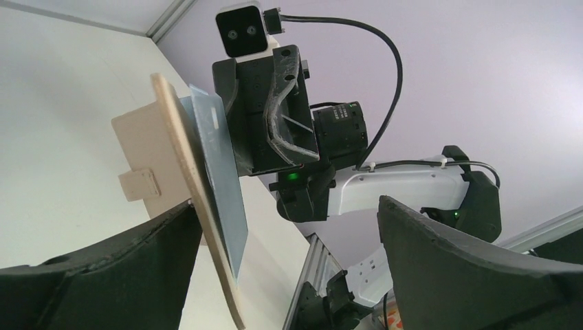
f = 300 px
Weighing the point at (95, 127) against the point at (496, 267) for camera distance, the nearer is the point at (496, 267).
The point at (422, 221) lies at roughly 4.2 inches from the camera.
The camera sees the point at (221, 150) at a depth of 5.8 inches.
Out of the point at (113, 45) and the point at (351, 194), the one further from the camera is the point at (113, 45).
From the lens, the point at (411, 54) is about 27.9 inches away.
